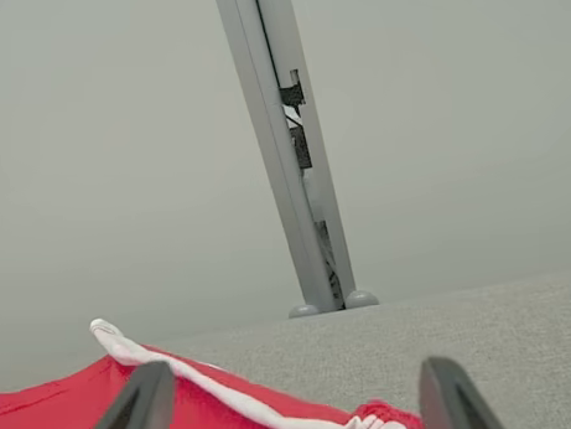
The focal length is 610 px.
Checking: how far is the surface at (253, 202) from my camera right now?
27.6 inches.
So is the surface at (140, 244) further from the camera than 61 inches, would you say?
No.
what is distance of the surface at (463, 227) to the camera
27.0 inches.
Is the surface at (226, 394) at less than 7.9 inches from the camera?
No.
What depth does the camera see the surface at (422, 168) at?
26.4 inches.
Along the viewing direction, how far away is the surface at (570, 218)?
26.2 inches.
